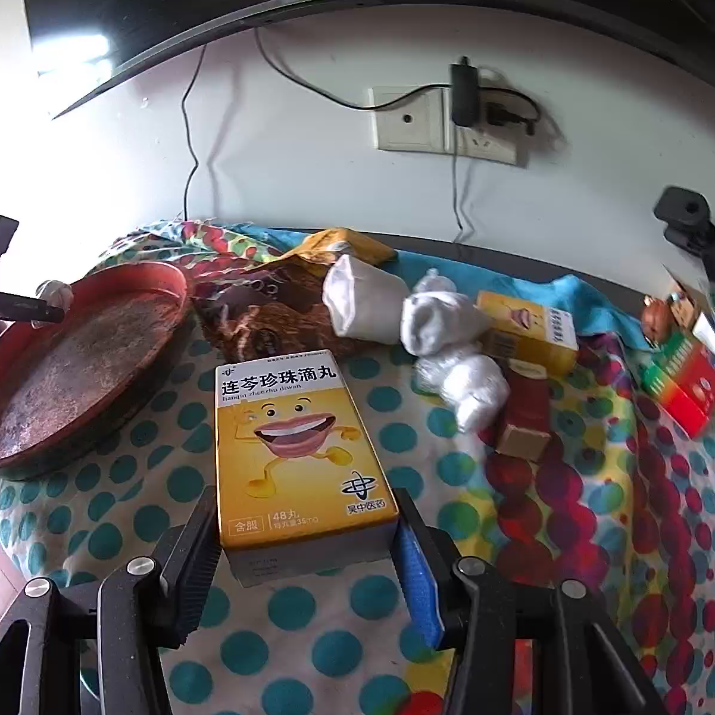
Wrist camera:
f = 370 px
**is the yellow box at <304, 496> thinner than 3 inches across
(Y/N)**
Y

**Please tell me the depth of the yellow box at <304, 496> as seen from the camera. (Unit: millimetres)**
103

